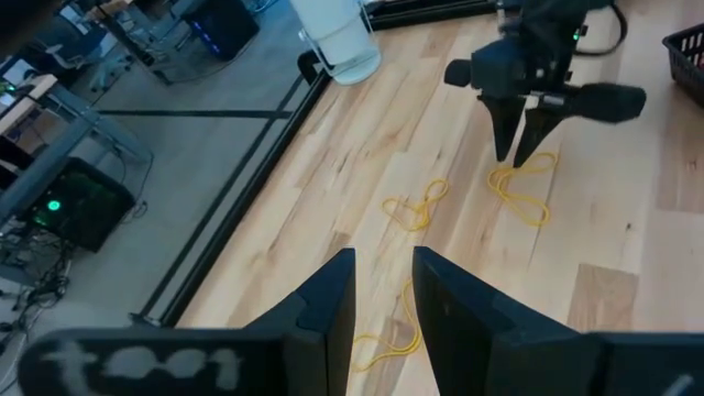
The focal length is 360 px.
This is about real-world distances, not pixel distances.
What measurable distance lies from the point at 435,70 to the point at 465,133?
16.7 cm

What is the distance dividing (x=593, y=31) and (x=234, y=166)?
205.6cm

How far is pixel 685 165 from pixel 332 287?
44.2cm

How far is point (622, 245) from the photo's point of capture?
0.34 metres

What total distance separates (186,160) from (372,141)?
2353mm

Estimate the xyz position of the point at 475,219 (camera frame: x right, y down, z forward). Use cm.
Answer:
(14.5, 2.1, 42.4)

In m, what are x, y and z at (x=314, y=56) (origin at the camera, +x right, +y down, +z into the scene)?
(-0.084, -0.305, 0.748)

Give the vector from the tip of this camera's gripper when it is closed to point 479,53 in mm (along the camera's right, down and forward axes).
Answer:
(105, -156, 217)

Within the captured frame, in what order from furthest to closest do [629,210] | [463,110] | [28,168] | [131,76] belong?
[131,76] → [28,168] → [463,110] → [629,210]

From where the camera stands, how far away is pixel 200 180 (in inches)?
91.84

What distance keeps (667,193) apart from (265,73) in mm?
2811

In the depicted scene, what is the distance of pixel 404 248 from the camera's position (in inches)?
17.50

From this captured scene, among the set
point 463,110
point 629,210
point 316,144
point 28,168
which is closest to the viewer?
point 629,210

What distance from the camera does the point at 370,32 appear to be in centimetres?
66.8

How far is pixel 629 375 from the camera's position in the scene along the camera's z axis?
38mm

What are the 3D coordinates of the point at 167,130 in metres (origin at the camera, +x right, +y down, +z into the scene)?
(-1.580, -0.606, 3.002)

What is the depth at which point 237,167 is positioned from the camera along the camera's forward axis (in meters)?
2.22

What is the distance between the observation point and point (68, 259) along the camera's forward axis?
250.2cm

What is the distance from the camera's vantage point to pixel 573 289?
13.34 inches

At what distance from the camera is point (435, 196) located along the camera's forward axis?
46.8 cm

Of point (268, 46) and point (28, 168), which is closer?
point (28, 168)

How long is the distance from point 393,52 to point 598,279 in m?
0.54

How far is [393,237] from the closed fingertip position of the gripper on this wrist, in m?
0.35

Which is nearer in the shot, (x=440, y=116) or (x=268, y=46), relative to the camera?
(x=440, y=116)

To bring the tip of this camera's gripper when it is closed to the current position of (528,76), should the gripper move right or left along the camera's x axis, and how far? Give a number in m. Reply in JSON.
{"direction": "right", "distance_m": 0.145}

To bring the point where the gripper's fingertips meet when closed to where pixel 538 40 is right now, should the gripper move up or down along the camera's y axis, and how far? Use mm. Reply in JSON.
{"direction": "up", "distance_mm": 163}

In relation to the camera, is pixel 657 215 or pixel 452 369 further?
pixel 657 215
